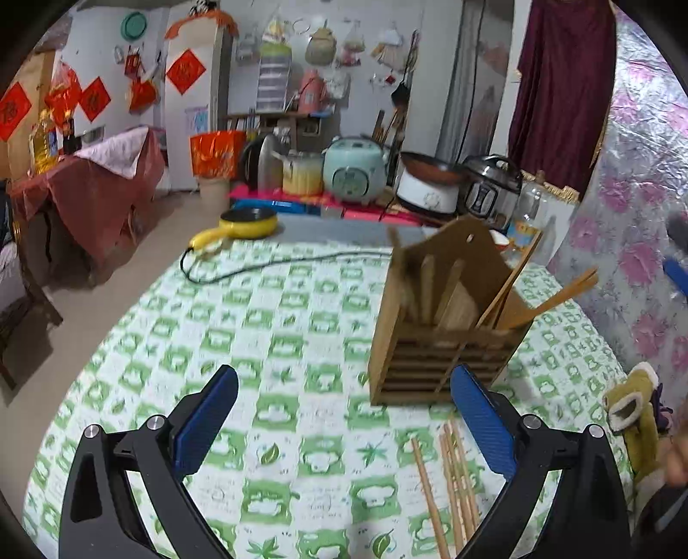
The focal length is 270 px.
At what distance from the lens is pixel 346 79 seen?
1.676m

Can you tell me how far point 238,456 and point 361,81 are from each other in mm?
2468

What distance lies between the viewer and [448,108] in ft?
5.473

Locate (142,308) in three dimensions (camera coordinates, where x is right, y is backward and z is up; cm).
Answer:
(-32.6, -33.4, -2.5)

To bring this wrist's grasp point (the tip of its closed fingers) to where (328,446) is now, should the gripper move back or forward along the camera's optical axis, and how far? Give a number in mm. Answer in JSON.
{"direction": "forward", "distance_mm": 91}

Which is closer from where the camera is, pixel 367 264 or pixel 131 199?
pixel 367 264

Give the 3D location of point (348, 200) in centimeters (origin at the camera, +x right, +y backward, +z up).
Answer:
(1.2, -83.9, 30.5)

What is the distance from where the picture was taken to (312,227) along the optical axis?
2.277ft

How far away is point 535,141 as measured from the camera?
2.309 ft

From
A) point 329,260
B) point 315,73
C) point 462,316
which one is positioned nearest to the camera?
point 462,316

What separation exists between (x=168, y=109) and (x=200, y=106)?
357 millimetres

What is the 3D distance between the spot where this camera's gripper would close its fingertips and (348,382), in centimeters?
17.2

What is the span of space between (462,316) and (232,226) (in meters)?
0.526

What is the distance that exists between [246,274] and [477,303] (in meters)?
0.373

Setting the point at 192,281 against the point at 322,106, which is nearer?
the point at 192,281

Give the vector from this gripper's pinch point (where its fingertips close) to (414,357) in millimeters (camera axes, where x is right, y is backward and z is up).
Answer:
(62, -97, -23)

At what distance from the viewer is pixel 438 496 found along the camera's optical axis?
0.595 ft

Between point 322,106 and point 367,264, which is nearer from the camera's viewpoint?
point 367,264

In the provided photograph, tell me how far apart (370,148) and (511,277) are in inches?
28.26

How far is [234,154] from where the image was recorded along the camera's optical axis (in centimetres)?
153.8

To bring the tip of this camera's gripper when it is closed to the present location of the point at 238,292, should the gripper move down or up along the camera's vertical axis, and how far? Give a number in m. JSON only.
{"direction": "up", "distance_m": 0.036}

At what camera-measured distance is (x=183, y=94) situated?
142.9 centimetres

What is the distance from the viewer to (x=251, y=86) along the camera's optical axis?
1.705 metres

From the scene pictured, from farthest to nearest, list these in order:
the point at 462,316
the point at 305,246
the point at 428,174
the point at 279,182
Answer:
the point at 279,182, the point at 428,174, the point at 305,246, the point at 462,316

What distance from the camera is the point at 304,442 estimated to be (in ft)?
0.727

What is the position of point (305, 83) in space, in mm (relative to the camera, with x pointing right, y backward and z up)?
(-296, -1473, 1537)

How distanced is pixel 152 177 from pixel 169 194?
0.906 m
